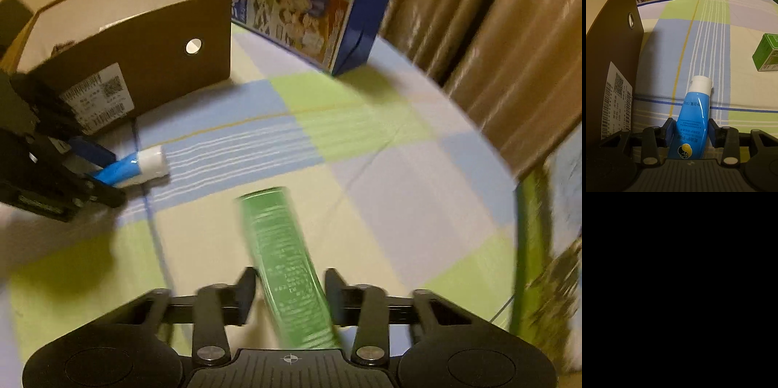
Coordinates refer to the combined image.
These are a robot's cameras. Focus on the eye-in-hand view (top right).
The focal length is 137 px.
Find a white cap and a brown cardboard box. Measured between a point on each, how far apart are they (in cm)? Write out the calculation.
White cap: pixel (700, 84), depth ≈ 16.1 cm
Brown cardboard box: pixel (607, 60), depth ≈ 10.5 cm
Gap in the image plane ≈ 8.9 cm
Depth gap = 16.1 − 10.5 = 5.6 cm
Distance = √(gap in the image plane² + depth gap²) = √(8.9² + 5.6²) = 10.5 cm
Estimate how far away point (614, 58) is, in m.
0.118
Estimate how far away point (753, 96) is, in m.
0.182
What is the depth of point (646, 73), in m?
0.195
